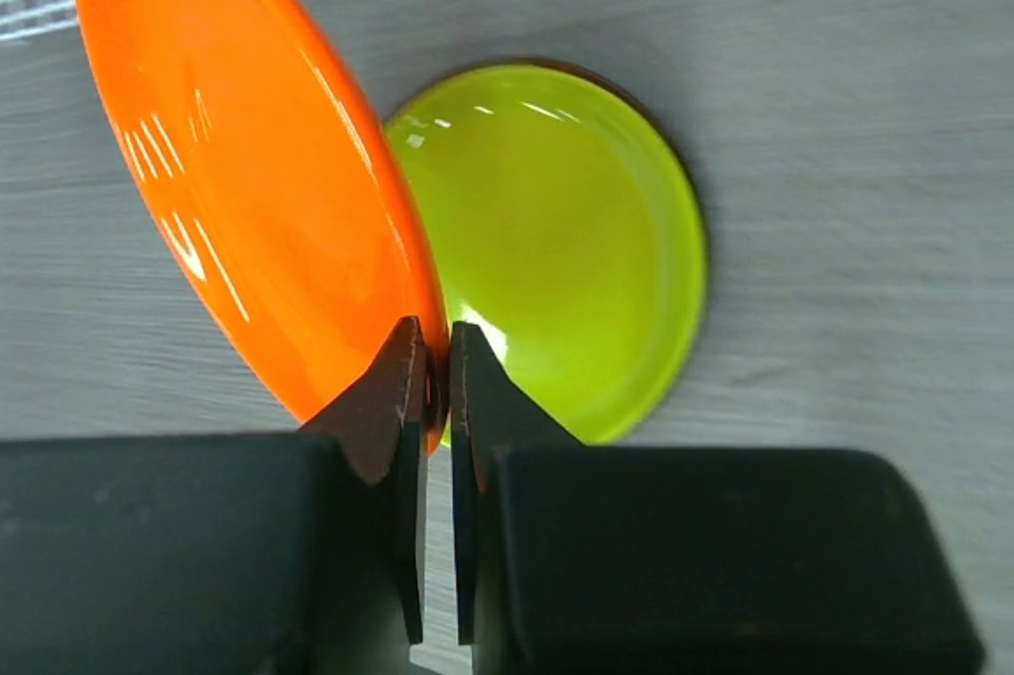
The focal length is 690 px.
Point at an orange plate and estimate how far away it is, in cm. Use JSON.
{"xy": [248, 132], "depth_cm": 19.5}
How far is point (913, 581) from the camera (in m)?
0.030
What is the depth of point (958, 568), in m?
0.030
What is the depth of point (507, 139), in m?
0.269
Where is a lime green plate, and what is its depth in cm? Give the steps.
Pixel: (560, 209)
Edge pixels: (507, 65), (629, 429)
Size in pixels = √((629 − 507)² + (429 − 65)²) = 384 px
Real size ≈ 14.0 cm
Distance from the camera = focal length × real size ÷ size in pixels = 690 × 14.0 ÷ 384 = 25.2 cm
